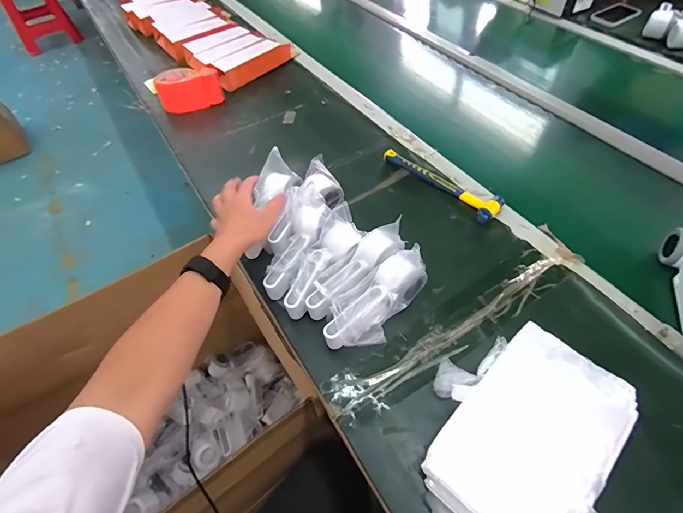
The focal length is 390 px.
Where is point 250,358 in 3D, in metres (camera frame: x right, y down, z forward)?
(-0.260, 0.292, 1.122)

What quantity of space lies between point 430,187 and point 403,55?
161.6 cm

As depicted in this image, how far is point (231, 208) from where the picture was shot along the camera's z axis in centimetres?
56.3

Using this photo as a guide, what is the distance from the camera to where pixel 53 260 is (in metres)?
1.836

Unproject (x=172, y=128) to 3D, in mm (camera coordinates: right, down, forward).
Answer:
(-388, -296, 896)

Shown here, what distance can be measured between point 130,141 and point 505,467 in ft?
7.494

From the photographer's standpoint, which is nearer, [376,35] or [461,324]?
[461,324]

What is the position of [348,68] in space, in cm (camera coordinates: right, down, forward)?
(4.1, -99.3, 202.7)

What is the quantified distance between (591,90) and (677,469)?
1672 mm

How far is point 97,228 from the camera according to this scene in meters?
1.877

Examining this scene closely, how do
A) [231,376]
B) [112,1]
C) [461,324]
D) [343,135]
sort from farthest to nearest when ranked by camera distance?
[112,1] → [231,376] → [343,135] → [461,324]

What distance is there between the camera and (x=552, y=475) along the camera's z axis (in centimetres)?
39.9

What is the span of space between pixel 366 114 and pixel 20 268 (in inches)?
71.58

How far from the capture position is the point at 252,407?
966 millimetres

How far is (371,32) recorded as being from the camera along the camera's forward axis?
6.513 feet

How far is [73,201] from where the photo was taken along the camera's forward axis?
75.12 inches

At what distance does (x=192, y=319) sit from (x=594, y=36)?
1240 millimetres

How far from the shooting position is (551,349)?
0.467 metres

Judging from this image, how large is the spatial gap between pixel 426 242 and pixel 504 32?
171.1 cm

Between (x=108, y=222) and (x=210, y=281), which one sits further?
(x=108, y=222)

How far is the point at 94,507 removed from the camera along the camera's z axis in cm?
29.4

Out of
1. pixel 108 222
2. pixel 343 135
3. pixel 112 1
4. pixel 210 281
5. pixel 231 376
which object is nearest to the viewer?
pixel 210 281

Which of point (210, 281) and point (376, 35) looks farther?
point (376, 35)
